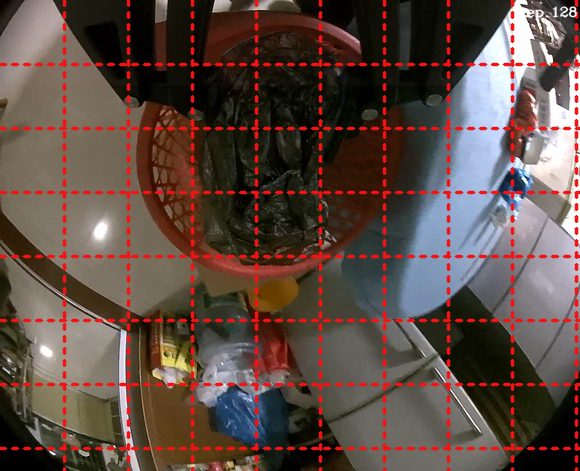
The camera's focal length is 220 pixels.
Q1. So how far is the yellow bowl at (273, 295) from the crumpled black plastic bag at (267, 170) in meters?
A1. 0.840 m

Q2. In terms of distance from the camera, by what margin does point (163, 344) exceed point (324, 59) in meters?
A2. 0.685 m

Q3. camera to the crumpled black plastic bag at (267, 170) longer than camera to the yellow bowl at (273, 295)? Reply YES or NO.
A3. NO

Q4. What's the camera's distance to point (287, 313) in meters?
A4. 1.024 m

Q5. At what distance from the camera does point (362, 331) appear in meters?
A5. 0.773 m

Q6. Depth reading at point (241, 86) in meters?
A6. 0.074 m

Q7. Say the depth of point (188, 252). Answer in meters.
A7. 0.186 m

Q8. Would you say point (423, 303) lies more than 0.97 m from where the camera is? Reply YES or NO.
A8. NO

